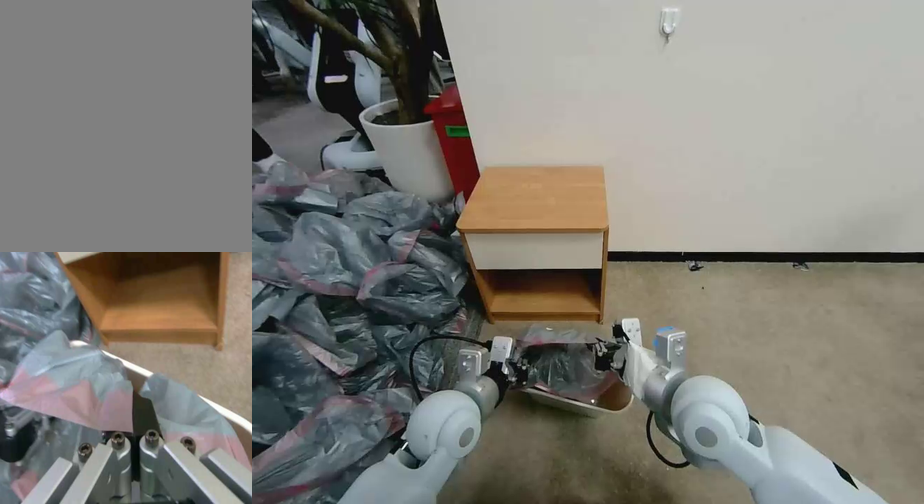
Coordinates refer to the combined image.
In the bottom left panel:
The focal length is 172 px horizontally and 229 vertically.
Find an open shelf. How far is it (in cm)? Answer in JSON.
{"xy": [160, 318], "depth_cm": 53.1}
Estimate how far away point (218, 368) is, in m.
0.467
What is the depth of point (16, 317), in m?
0.569
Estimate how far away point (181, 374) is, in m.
0.507
